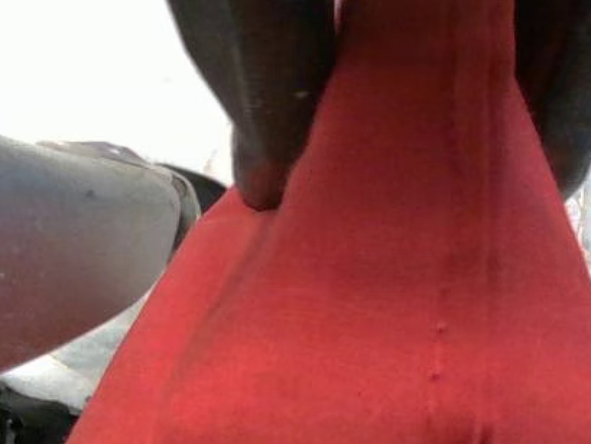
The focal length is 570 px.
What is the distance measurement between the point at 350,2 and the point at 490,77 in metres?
0.021

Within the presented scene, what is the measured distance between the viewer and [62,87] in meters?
0.638

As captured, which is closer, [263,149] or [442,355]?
[442,355]

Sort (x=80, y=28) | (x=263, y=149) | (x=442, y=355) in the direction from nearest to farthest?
(x=442, y=355), (x=263, y=149), (x=80, y=28)

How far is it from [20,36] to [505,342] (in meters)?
0.694

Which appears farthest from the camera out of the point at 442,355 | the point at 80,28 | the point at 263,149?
the point at 80,28

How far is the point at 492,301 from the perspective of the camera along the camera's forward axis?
54mm

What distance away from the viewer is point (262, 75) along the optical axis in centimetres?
6.1

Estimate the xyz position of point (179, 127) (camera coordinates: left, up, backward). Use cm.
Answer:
(12.6, 10.4, -64.6)

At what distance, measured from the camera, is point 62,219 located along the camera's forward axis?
197 millimetres

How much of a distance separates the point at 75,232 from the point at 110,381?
11.4cm

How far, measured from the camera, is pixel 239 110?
69mm

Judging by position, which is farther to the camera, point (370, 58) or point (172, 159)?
point (172, 159)

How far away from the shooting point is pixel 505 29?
2.37 inches

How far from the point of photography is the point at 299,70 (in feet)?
0.202

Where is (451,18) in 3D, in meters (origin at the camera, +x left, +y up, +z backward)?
(-0.018, 0.023, -0.062)

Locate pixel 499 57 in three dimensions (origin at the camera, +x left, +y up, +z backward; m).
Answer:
(-0.022, 0.018, -0.059)

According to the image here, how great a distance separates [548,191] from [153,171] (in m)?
0.273

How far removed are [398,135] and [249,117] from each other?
0.062 ft

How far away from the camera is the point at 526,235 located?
55mm

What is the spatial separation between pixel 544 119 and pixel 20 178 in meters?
0.161

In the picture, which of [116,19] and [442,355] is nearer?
[442,355]

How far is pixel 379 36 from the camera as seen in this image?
0.066 m
